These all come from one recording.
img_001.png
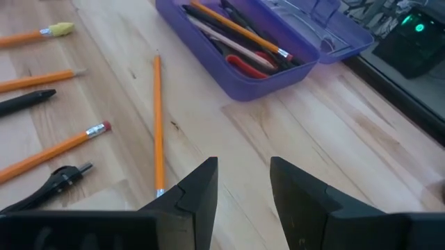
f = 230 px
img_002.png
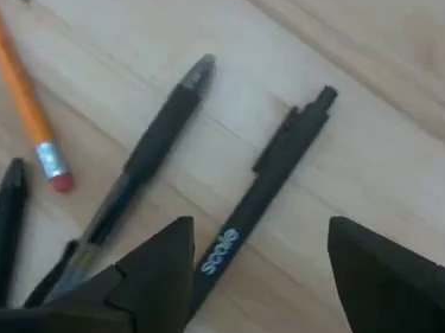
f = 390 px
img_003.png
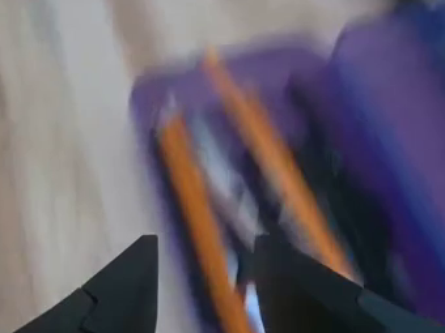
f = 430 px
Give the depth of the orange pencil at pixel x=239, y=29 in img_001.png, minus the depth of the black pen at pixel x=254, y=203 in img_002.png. 6.5 inches.
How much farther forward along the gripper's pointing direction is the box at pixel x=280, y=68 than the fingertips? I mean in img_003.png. 8.2 inches.
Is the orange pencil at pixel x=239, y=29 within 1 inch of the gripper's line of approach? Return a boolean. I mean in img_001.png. False
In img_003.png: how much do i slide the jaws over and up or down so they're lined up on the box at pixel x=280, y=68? 2.6 inches to the right, then 0.9 inches up.
